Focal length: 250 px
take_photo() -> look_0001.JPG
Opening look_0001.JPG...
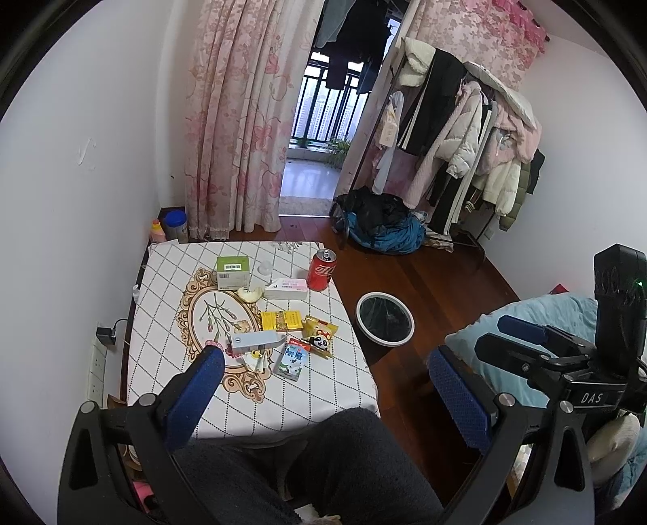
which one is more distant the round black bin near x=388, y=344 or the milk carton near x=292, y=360 the round black bin
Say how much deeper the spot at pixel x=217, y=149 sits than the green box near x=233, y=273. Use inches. 17.4 in
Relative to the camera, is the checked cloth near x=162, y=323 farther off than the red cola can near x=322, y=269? no
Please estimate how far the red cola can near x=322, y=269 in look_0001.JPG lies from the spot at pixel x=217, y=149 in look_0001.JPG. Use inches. 35.1 in
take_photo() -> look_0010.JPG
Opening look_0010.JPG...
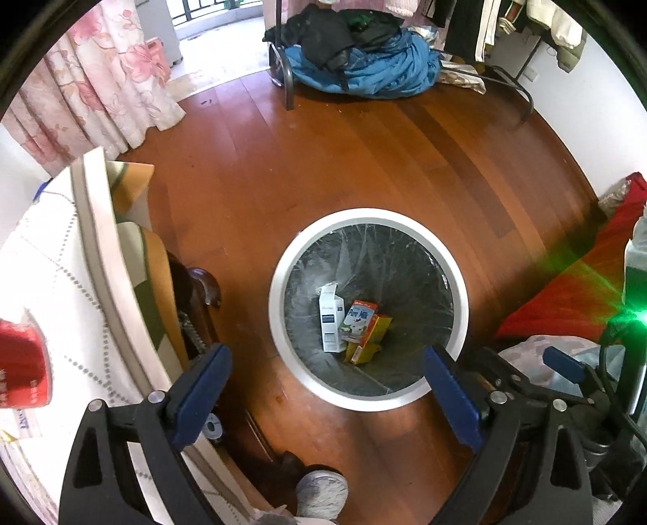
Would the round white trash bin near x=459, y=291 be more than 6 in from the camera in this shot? yes
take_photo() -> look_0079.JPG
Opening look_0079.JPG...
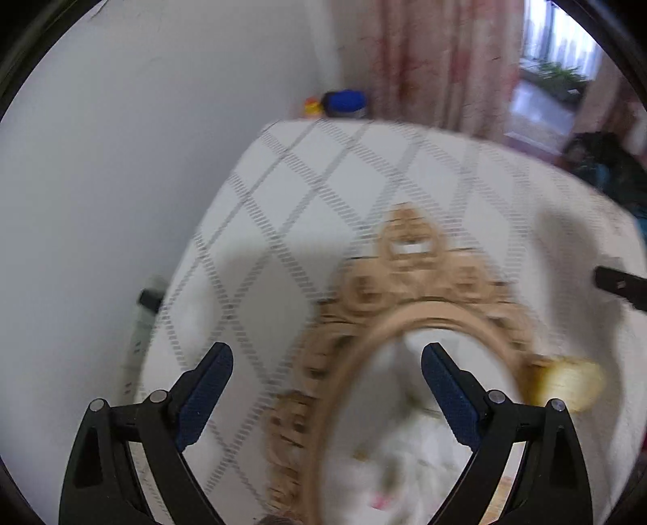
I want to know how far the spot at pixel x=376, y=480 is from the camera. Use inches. 4.1 in
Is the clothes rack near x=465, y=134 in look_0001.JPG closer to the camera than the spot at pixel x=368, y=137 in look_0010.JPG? no
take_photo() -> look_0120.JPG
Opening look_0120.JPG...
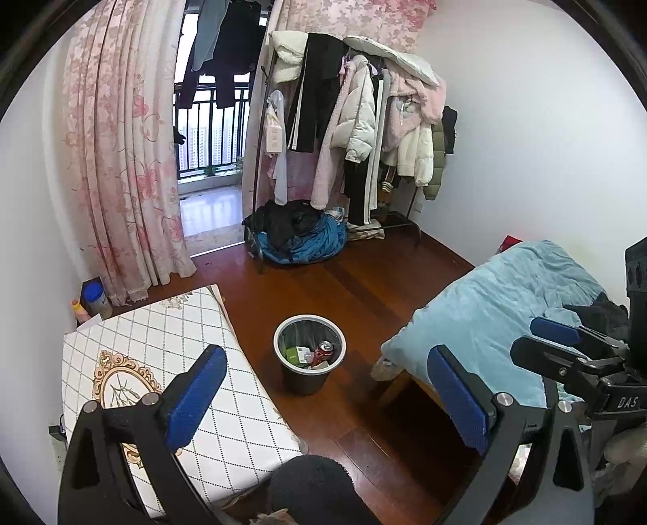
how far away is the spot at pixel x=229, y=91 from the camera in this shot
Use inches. 67.1 in
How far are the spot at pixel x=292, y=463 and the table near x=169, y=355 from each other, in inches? 15.8 in
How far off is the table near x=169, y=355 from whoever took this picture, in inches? 20.2 in
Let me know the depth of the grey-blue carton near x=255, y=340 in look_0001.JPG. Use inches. 20.3 in
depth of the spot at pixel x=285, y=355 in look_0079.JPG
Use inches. 5.6 in
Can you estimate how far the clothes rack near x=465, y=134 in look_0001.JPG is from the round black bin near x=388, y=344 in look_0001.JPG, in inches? 47.4 in
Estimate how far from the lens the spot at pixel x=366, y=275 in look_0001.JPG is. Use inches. 58.9 in
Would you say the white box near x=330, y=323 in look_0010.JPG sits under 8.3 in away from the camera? no
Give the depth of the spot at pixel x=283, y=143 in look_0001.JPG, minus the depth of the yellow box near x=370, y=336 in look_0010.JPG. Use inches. 31.3 in
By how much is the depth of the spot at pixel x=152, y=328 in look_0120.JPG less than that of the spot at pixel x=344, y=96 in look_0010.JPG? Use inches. 7.7 in
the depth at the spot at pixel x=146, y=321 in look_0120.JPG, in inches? 22.4 in
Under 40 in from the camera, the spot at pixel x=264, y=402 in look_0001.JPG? yes
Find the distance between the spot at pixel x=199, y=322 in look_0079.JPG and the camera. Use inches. 6.3 in
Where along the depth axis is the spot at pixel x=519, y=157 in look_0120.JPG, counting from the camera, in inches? 49.0 in
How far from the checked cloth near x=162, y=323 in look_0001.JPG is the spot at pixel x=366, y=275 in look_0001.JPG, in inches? 46.9 in
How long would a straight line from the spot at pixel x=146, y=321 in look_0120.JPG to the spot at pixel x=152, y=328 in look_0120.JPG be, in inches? 1.4 in
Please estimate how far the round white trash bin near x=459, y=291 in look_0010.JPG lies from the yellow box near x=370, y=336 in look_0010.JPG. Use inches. 7.3 in
